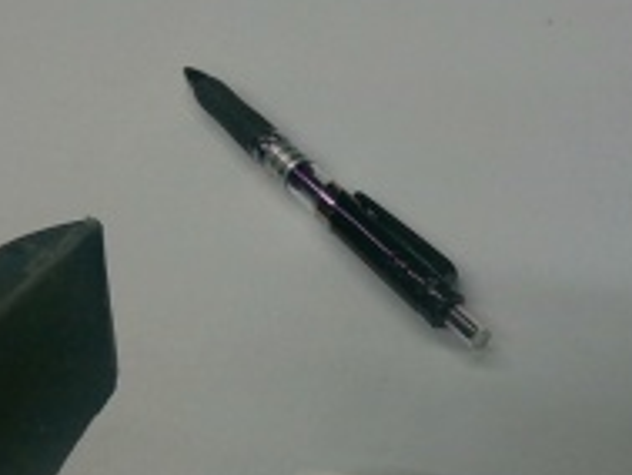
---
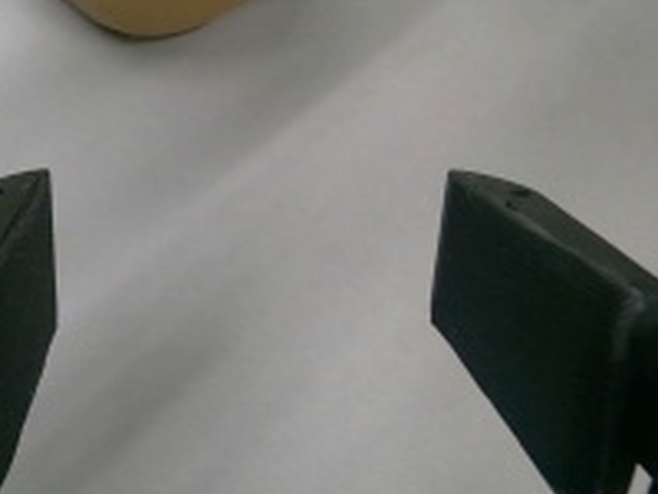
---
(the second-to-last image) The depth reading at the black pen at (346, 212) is 19.6 cm.
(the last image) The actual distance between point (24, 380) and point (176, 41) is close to 11.4 cm.
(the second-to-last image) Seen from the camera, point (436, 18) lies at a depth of 24.2 cm.
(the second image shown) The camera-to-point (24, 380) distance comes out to 8.5 cm.
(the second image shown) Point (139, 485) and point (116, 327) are 3.3 cm apart.
